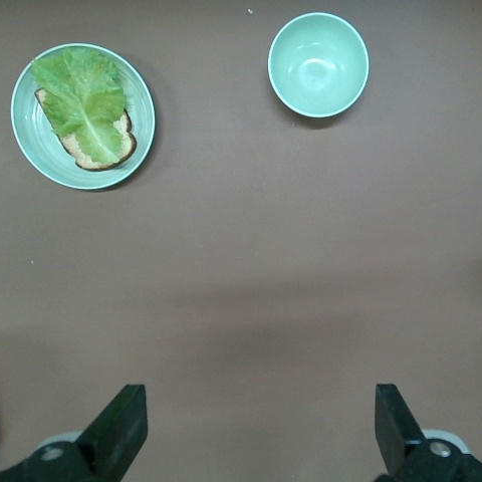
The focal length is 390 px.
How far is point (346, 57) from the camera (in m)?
0.54
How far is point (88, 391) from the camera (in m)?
0.62
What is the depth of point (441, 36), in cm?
56.8
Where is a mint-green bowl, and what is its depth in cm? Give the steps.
Location: (317, 59)
Edges: (268, 64), (368, 64)
Size in pixels = 368 - 268 = 100 px
Real size: about 13.6 cm
Depth = focal length * real size / size in pixels = 390 * 13.6 / 100 = 53.0 cm
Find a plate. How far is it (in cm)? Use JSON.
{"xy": [40, 146], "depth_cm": 56.1}
